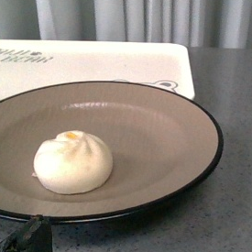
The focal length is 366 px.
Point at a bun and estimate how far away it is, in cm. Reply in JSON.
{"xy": [72, 162], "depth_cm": 26.0}
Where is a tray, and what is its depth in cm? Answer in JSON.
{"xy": [91, 68], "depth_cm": 58.5}
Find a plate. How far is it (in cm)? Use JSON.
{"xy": [163, 131], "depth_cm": 34.5}
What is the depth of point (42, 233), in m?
0.10
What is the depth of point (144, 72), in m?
0.57
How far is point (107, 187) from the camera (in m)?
0.28
